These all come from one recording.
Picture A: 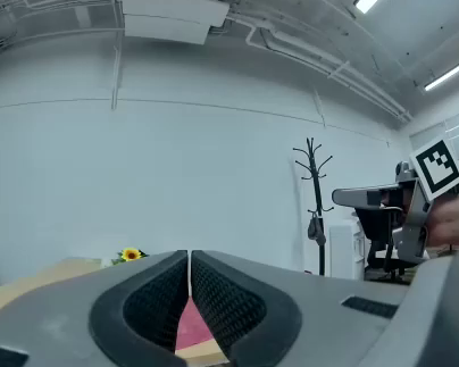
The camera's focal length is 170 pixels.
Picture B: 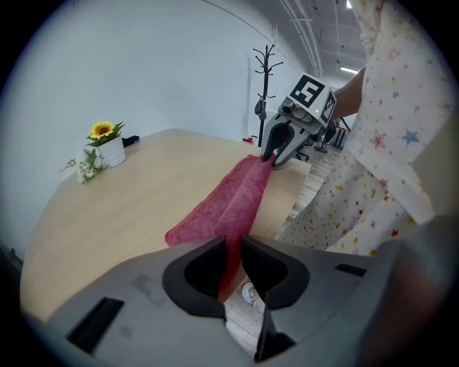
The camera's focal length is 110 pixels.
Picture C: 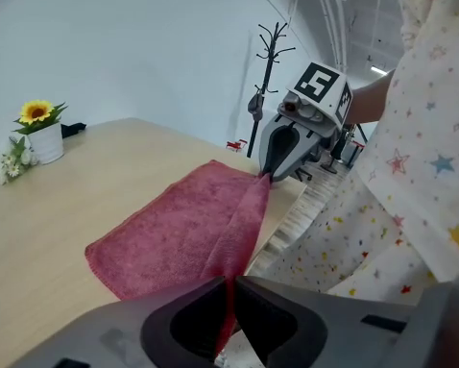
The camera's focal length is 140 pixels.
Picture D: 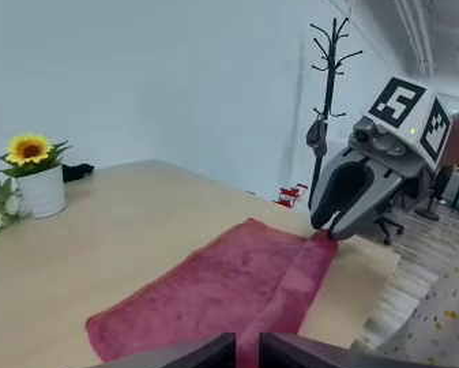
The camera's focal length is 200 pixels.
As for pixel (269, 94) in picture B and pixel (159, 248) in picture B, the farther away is pixel (269, 94) in picture B.
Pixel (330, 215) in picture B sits 0.15 meters from the camera.
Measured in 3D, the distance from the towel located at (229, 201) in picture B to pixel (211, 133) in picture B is 1.17 meters.
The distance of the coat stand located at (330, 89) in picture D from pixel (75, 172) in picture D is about 1.58 meters.
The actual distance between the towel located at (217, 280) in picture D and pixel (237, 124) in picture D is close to 1.16 meters.
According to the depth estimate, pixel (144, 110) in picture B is 0.58 meters from the camera.
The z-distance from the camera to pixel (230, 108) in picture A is 1.71 meters.
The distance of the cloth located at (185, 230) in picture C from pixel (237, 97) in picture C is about 1.63 meters.
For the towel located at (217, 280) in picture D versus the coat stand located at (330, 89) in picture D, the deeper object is the coat stand.
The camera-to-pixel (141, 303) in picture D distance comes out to 0.17 meters.
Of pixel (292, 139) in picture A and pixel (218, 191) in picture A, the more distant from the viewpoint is pixel (292, 139) in picture A.
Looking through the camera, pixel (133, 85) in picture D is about 0.86 meters away.
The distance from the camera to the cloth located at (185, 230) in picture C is 0.15 meters.
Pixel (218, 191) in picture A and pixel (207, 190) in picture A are 0.10 meters apart.
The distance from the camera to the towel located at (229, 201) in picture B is 0.15 meters.
